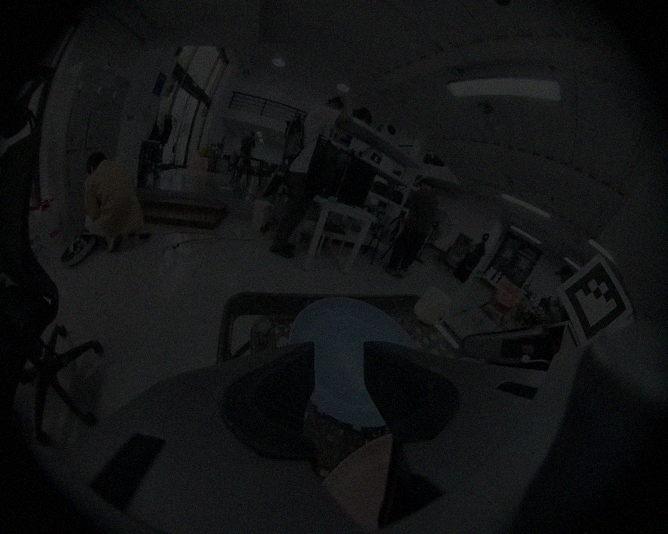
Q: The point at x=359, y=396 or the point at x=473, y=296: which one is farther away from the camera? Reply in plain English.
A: Comparing the point at x=473, y=296 and the point at x=359, y=396, the more distant object is the point at x=473, y=296.
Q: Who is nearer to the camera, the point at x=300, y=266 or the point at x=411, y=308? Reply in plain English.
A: Of the point at x=300, y=266 and the point at x=411, y=308, the one in front from the camera's view is the point at x=411, y=308.
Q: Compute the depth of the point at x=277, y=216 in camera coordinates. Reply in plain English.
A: The point at x=277, y=216 has a depth from the camera of 2.29 m.
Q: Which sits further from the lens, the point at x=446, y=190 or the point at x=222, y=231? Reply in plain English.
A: From the camera's viewpoint, the farther of the point at x=222, y=231 and the point at x=446, y=190 is the point at x=446, y=190.
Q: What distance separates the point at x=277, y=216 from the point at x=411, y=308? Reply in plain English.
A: The segment joining the point at x=277, y=216 and the point at x=411, y=308 has a length of 2.35 m.
